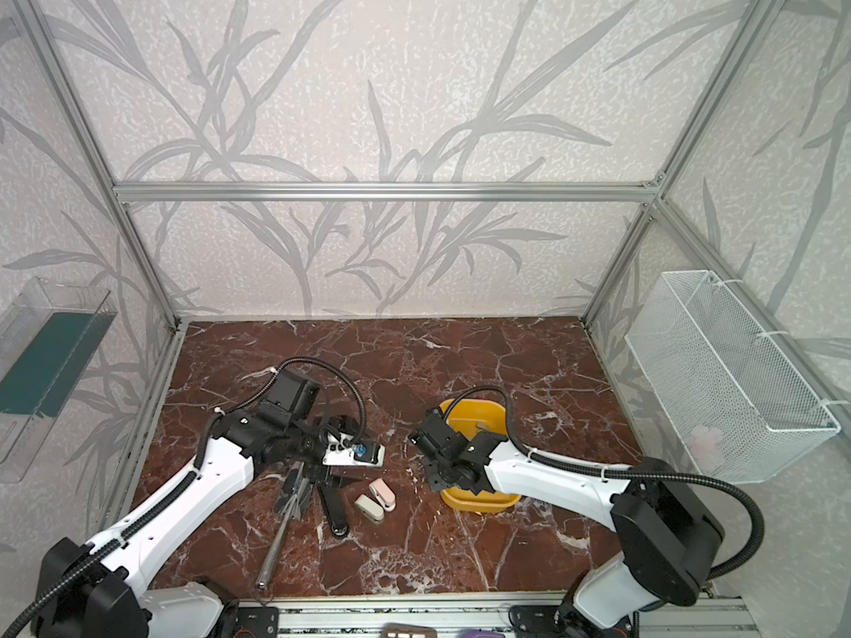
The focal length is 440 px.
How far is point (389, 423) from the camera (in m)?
1.028
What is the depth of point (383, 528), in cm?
87.2
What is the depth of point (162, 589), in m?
0.567
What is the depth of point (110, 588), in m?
0.393
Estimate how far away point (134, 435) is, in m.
1.057
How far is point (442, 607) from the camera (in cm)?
79.0
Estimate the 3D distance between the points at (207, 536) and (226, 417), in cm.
40.5
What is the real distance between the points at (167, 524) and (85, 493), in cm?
59.3
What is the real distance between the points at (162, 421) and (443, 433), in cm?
68.3
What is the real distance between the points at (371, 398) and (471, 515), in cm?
34.9
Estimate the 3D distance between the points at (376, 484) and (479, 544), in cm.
23.0
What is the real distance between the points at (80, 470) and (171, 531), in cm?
57.4
